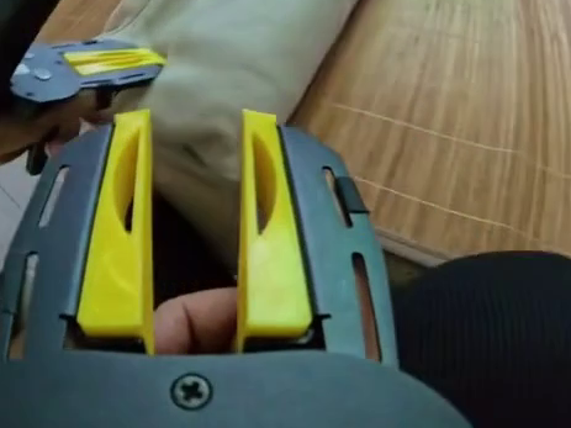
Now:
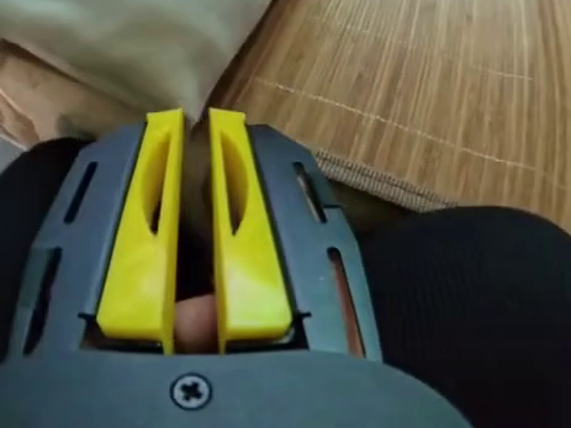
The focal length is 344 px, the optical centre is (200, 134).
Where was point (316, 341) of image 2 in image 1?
on the gripper
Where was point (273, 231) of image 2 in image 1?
moved
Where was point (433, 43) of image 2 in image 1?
[432, 124]
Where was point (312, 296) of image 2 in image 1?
moved
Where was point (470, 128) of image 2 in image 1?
[457, 194]
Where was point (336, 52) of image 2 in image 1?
[352, 134]
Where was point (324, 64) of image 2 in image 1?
[342, 144]
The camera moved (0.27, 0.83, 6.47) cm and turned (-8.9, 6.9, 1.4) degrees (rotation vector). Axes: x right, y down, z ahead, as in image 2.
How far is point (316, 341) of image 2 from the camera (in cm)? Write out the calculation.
In image 1: it moves with the camera, so can't triangulate
Estimated depth ≈ 5.6 cm
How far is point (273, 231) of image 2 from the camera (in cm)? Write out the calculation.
In image 1: it moved, so can't triangulate
Estimated depth ≈ 7.8 cm
